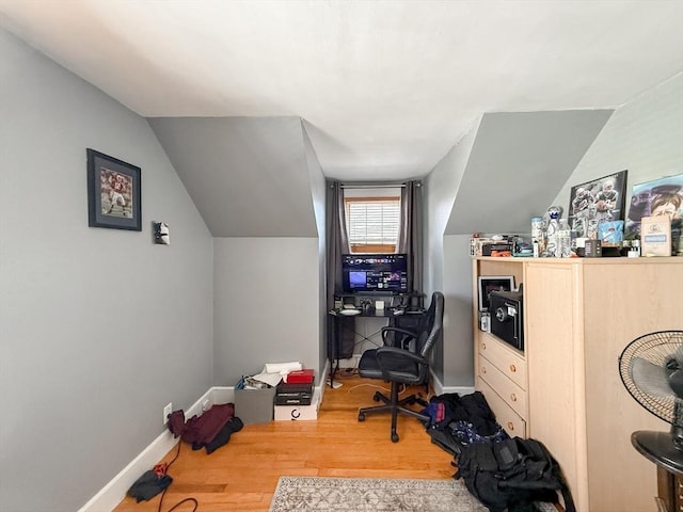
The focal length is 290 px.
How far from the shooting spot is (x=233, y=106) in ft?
5.89

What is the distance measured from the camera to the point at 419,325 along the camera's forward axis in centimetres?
269

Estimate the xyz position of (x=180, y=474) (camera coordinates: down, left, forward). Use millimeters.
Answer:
(1418, 1043, 1861)

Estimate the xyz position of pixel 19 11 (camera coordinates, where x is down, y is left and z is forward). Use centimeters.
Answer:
(-91, 120, 107)

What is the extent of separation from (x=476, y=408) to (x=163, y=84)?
308cm

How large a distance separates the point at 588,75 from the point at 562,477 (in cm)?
214

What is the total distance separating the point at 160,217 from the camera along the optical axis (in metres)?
2.05

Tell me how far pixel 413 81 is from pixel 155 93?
145 cm

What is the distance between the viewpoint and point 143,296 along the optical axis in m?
1.89

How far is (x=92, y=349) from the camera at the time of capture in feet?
5.00

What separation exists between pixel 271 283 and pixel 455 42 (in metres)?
2.24

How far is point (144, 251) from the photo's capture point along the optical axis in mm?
1897

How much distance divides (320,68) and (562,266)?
5.40 ft

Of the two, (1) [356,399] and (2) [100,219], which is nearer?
(2) [100,219]

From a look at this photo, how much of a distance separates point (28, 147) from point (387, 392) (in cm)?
315

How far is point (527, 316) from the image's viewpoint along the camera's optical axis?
74.0 inches

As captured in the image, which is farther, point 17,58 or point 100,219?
point 100,219

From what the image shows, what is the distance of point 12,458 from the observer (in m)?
1.16

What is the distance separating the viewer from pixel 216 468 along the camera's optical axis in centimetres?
191

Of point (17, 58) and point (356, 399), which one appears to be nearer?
point (17, 58)

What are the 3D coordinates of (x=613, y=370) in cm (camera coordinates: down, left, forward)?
(57, -136, 143)

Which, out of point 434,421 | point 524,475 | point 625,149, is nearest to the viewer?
point 524,475

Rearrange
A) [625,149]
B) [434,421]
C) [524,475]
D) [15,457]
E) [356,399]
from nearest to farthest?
[15,457]
[524,475]
[625,149]
[434,421]
[356,399]
